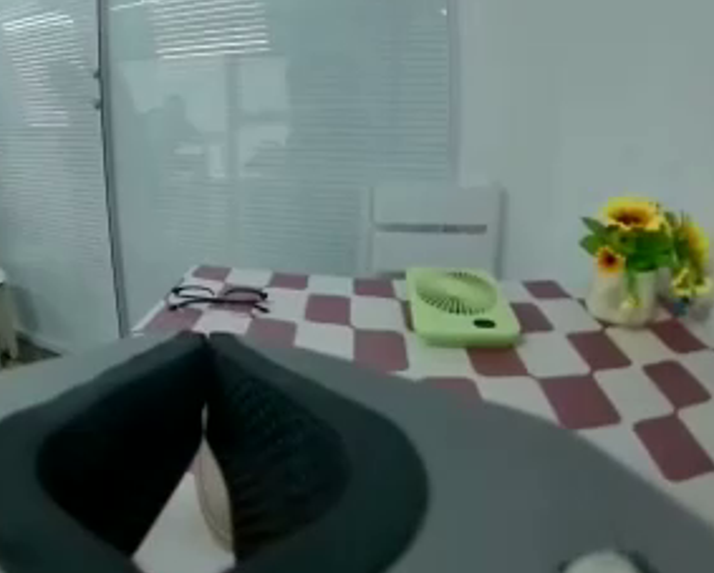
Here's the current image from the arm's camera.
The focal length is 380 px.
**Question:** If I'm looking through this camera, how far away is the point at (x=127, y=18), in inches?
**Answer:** 31.9 in

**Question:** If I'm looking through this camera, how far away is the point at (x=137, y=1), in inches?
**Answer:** 30.9 in

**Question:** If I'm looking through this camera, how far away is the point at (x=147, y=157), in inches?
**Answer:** 39.9 in

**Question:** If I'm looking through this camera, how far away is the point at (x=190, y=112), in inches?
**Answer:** 37.6 in

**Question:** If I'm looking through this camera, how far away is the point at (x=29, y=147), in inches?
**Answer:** 38.8 in

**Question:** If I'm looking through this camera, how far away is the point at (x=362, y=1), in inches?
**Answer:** 32.9 in

